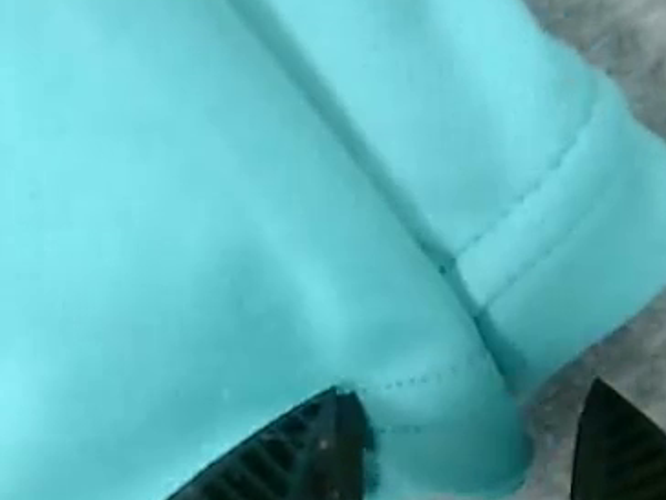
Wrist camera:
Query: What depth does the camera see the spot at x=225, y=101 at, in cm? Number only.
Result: 11.2
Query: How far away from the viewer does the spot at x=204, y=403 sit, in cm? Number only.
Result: 13.4
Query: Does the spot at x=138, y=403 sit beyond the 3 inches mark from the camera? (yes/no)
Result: Yes
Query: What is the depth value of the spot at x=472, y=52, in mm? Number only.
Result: 103
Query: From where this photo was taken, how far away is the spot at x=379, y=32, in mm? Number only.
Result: 105
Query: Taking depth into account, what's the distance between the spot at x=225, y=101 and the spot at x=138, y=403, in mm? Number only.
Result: 53
